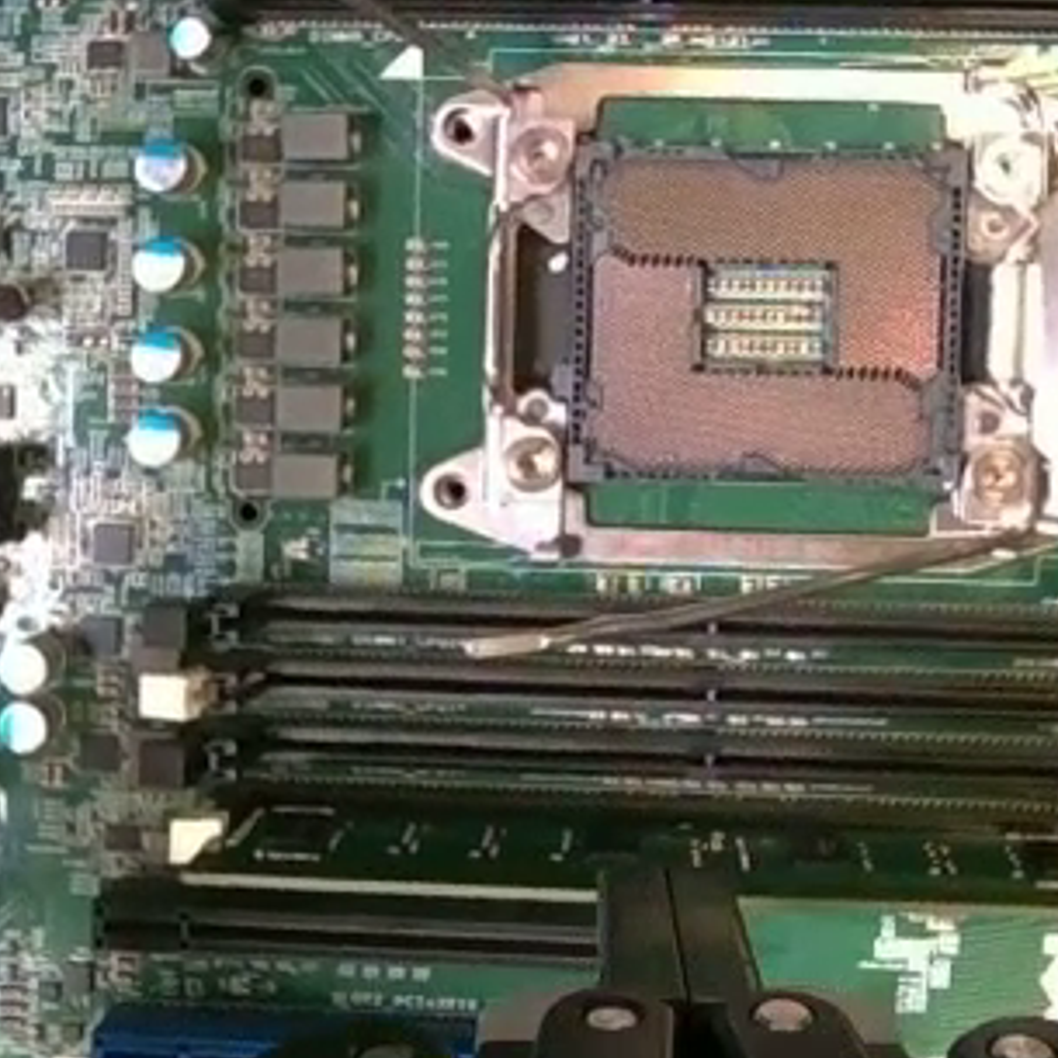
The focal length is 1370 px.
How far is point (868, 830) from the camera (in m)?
0.208
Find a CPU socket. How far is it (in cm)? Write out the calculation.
Position in the image: (764, 313)
Edges: (761, 562), (771, 70)
Apparent size = √((771 - 761)² + (562 - 70)²) = 492 px
Physical size ≈ 7.6 cm
Depth = focal length · physical size / apparent size = 1370 · 7.6 / 492 = 21.2 cm
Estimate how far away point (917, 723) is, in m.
0.208
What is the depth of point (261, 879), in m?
0.184
